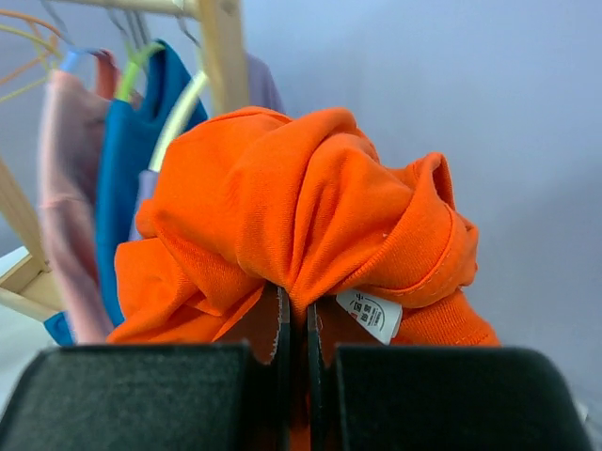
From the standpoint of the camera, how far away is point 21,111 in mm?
774

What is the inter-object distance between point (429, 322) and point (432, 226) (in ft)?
0.11

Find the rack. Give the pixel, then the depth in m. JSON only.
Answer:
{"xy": [220, 55], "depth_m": 0.314}

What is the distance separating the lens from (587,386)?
615 mm

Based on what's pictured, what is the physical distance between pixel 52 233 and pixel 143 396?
31.6 cm

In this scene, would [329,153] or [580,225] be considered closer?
[329,153]

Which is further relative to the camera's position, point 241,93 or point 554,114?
point 554,114

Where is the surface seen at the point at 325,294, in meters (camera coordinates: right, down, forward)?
(0.006, 0.019, 0.109)

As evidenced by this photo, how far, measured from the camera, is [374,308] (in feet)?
0.38

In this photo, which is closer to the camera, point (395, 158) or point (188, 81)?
point (188, 81)

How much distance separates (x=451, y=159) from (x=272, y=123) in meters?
0.47

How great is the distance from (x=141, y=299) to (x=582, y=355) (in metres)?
0.70

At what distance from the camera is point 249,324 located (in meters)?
0.09

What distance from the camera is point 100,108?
36.4 centimetres

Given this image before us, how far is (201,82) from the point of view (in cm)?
33.6

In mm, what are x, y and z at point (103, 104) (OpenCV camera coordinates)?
(-204, -127, 370)

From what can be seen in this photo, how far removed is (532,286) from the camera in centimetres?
57.2

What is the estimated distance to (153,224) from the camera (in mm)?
130
